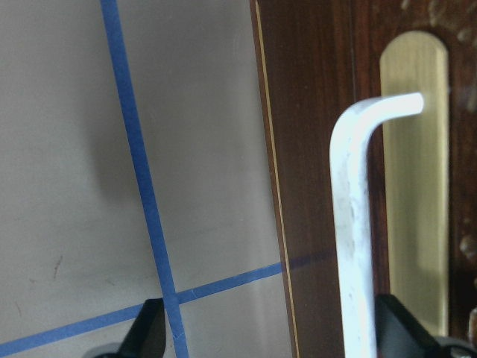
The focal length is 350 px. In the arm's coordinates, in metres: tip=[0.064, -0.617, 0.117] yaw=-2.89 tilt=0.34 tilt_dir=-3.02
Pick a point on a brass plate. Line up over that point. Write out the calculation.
Brass plate: at (418, 187)
Going straight down, the gripper lands at: (206, 231)
Offset right in the picture ≈ 0.047 m
Offset up in the picture ≈ 0.057 m
Picture right, in the arm's axes = (cos(yaw), sin(yaw)) = (cos(-2.89), sin(-2.89)) = (-0.969, -0.249)
Picture up, in the arm's axes = (-sin(yaw), cos(yaw)) = (0.249, -0.969)
Move = offset right * picture right + offset up * picture up = 0.047 * (-0.969, -0.249) + 0.057 * (0.249, -0.969) = (-0.031, -0.067) m
New position = tip + move = (0.064, -0.617) + (-0.031, -0.067) = (0.033, -0.684) m
Distance to move = sqrt((-0.031)^2 + (-0.067)^2) = 0.074 m
Already lined up (within 0.02 m)? 0.074 >= 0.02, so no
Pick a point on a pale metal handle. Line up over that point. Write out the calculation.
Pale metal handle: at (350, 224)
Going straight down, the gripper lands at: (206, 231)
Offset right in the picture ≈ 0.019 m
Offset up in the picture ≈ 0.046 m
Picture right, in the arm's axes = (cos(yaw), sin(yaw)) = (cos(-2.89), sin(-2.89)) = (-0.969, -0.249)
Picture up, in the arm's axes = (-sin(yaw), cos(yaw)) = (0.249, -0.969)
Move = offset right * picture right + offset up * picture up = 0.019 * (-0.969, -0.249) + 0.046 * (0.249, -0.969) = (-0.007, -0.049) m
New position = tip + move = (0.064, -0.617) + (-0.007, -0.049) = (0.057, -0.666) m
Distance to move = sqrt((-0.007)^2 + (-0.049)^2) = 0.049 m
Already lined up (within 0.02 m)? 0.049 >= 0.02, so no
